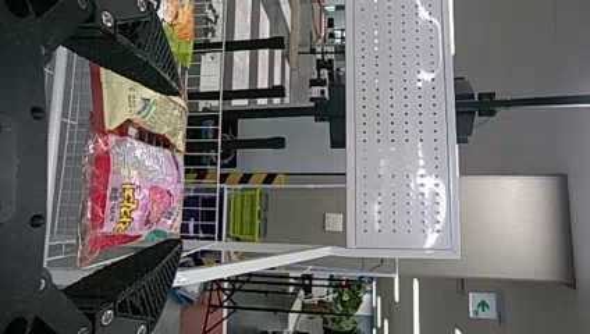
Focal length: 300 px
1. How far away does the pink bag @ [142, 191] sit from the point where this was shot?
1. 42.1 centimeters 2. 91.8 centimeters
1
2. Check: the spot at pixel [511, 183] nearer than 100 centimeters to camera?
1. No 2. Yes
1
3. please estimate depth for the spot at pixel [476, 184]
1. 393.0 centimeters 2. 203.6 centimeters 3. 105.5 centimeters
2
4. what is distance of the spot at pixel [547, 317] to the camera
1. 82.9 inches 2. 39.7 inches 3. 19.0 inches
1
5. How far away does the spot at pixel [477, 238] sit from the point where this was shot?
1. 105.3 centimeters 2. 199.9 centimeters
2
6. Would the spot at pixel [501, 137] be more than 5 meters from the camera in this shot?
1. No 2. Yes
1
